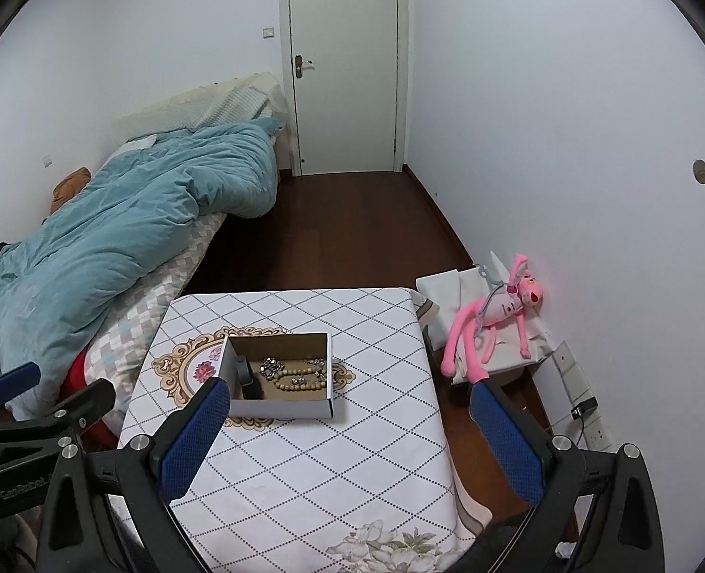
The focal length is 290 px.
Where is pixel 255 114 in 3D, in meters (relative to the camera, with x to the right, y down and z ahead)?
(-0.698, -1.260, 1.772)

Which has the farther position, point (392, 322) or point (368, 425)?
point (392, 322)

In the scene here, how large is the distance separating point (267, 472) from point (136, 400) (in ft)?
1.016

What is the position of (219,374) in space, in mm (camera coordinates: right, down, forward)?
(-208, 136, 408)

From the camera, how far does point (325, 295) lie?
632mm

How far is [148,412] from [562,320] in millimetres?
1039

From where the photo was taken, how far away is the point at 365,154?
2262mm

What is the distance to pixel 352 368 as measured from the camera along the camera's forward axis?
49.8 cm

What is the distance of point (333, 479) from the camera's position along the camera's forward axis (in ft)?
1.155

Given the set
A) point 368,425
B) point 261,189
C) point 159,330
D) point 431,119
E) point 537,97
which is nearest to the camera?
point 368,425

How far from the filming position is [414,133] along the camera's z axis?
6.386 feet

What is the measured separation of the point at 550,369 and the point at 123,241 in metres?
1.253

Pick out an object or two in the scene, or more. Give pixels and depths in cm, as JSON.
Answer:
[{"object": "closed door", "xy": [345, 71], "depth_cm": 175.3}, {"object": "pink plush toy", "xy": [493, 316], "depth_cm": 85.0}, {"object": "dark wood floor", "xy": [352, 231], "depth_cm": 166.7}, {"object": "table", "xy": [304, 471], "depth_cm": 36.1}]

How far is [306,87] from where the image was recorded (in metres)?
1.816

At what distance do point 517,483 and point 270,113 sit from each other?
2.264 m

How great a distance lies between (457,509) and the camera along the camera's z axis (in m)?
0.317

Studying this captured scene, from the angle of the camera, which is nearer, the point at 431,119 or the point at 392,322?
the point at 392,322

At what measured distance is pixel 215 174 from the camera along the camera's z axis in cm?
89.1
